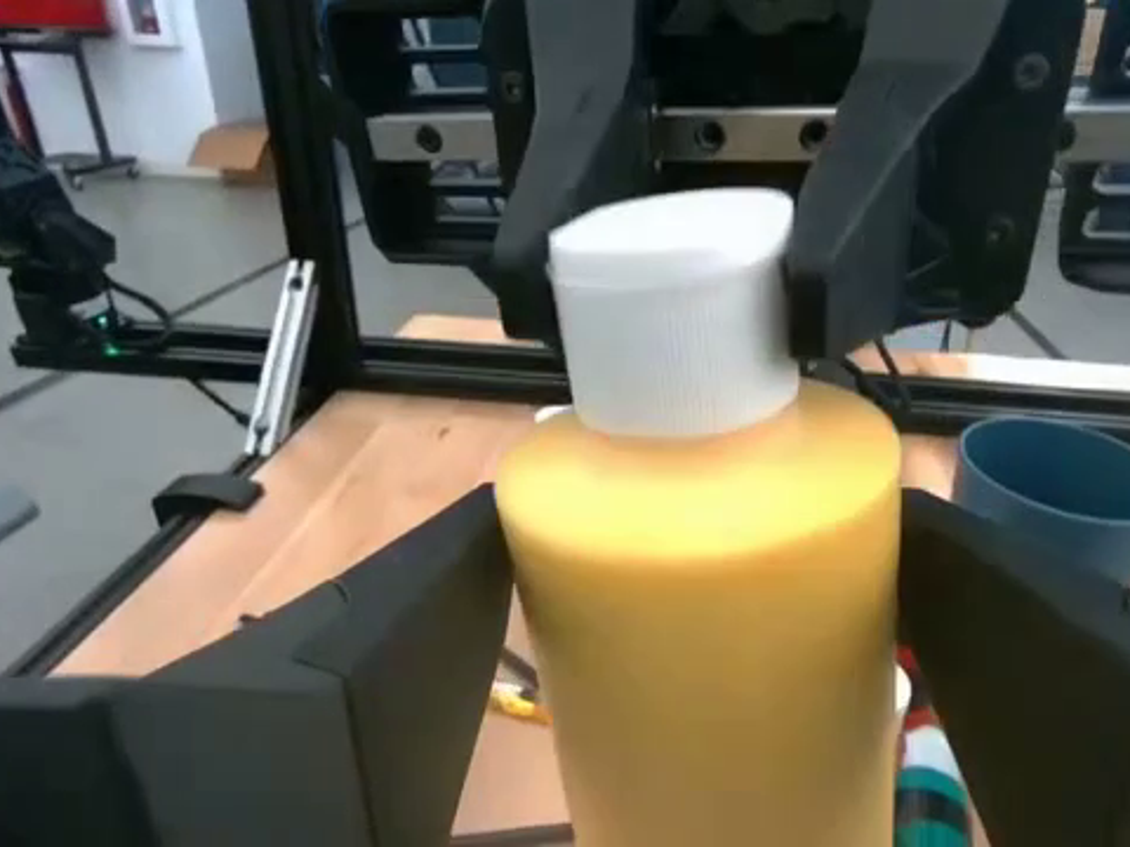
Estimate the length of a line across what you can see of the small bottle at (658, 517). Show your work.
Physical size ≈ 4.6 cm
Edge pixels: (502, 517), (898, 517)
Size in pixels = 898 - 502 = 396 px
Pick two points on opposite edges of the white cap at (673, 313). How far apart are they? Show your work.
Physical size ≈ 2.5 cm
Edge pixels: (557, 317), (786, 310)
Size in pixels = sqrt((786 - 557)^2 + (317 - 310)^2) = 229 px
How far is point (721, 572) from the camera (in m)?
0.078
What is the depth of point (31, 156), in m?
0.578
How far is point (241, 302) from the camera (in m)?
3.090
